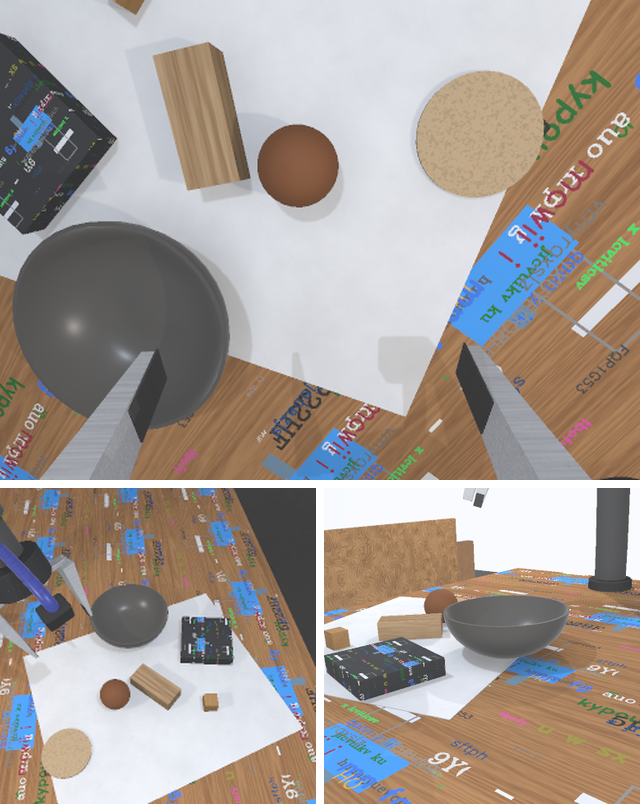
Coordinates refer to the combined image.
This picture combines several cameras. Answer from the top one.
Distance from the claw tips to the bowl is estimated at 27.7 cm.
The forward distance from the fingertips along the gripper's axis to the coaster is 18.4 cm.
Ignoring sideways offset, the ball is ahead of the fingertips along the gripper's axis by 14.4 cm.
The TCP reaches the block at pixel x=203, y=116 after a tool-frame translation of 7.4 cm to the left, 3.5 cm up and 19.0 cm forward.
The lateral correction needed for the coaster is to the right.
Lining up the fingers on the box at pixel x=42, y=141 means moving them 20.2 cm to the left and 1.4 cm up.
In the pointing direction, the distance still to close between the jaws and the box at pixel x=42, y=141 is 20.6 cm.
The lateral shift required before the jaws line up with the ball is 0.7 cm to the left.
